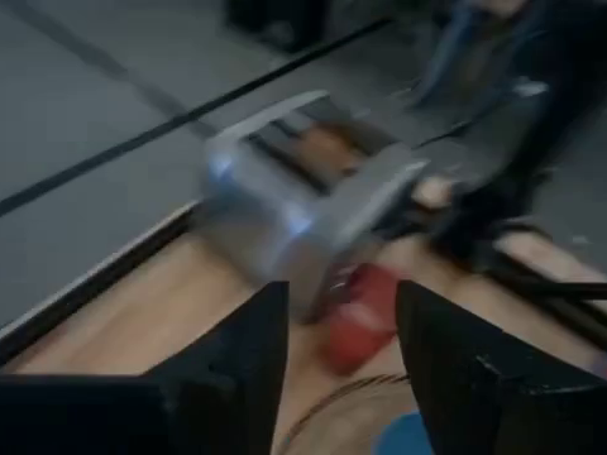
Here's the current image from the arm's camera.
> What's the 3D distance point x=455, y=90 to point x=347, y=19? I need it in feet.
3.9 feet
> What's the 3D distance point x=151, y=33 to point x=347, y=349? I need it in feet.
9.5 feet
> What's the 3D distance point x=267, y=190 to point x=331, y=66? I need it in feet.
9.0 feet
> Looking at this photo, what's the depth of point x=347, y=349? I need it in feet.
1.6 feet
> Pick the nearer of point x=267, y=190 and point x=331, y=66.
point x=267, y=190
> Which is nearer to us in this shot, point x=258, y=315 or point x=151, y=33?
point x=258, y=315
> What's the z-distance of point x=347, y=19 from the camera? I need it in feet.
11.7 feet
